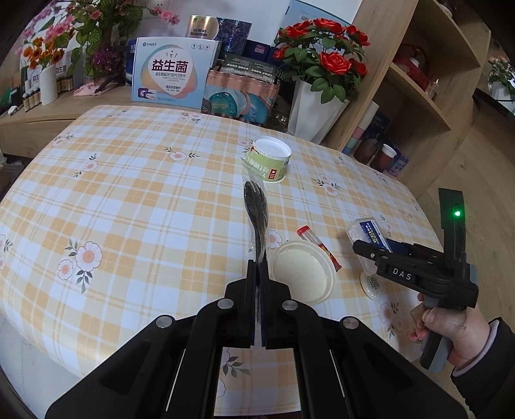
How wide must the gripper open to fit around the green paper cup?
Answer:
2.9 inches
Which of the box near (172, 67) and the green paper cup is the camera farther from?
Answer:
The box
